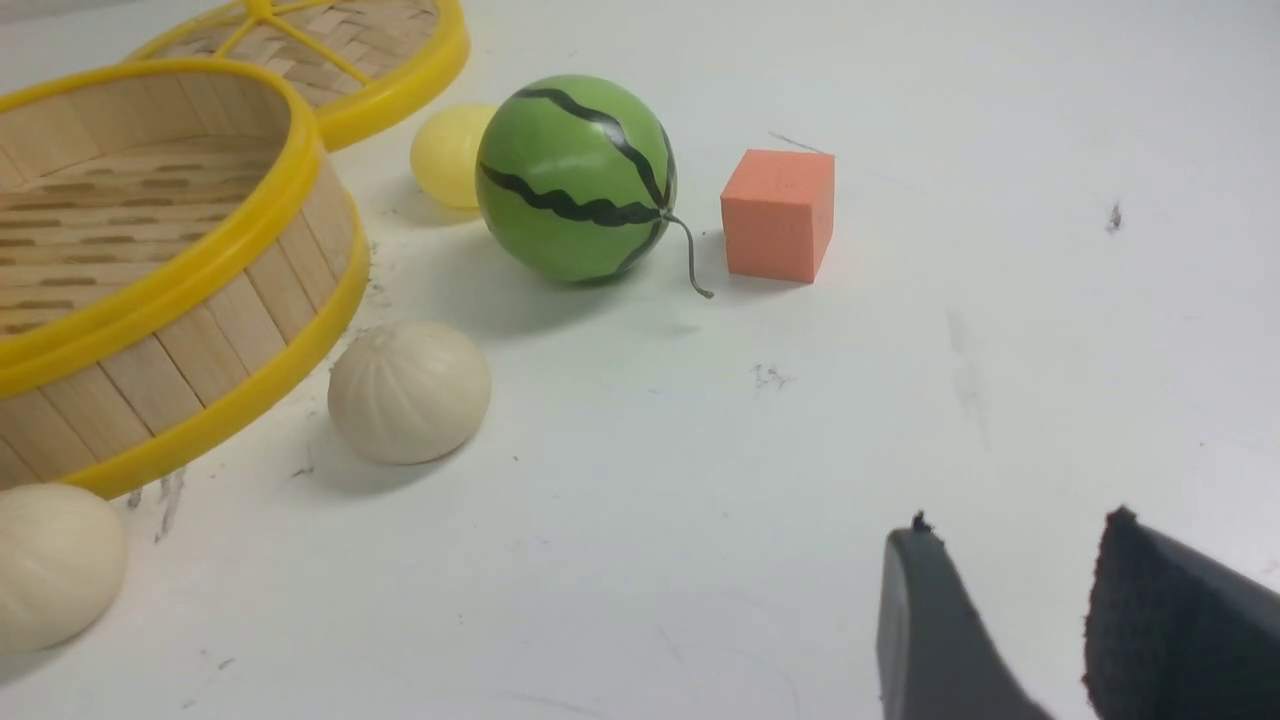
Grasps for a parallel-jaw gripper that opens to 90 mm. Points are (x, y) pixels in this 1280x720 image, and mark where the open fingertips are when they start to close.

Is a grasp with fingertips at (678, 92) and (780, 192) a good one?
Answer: No

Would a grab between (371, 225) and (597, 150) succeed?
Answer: No

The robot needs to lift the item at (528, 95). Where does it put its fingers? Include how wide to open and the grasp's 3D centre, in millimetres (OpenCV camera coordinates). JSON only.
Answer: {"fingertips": [[459, 205], [688, 139]], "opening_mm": 89, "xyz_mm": [-31, -77, 341]}

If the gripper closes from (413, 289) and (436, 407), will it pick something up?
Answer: No

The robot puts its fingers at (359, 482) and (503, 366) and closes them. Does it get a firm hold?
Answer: Yes

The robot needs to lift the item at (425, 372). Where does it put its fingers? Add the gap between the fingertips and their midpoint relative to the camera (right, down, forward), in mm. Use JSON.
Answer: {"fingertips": [[322, 397], [530, 418]], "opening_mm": 82, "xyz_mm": [-83, 11, 318]}

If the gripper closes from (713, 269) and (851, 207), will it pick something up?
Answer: Yes

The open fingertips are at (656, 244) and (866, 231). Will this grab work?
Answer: No

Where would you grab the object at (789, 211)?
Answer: [[715, 225], [855, 246]]

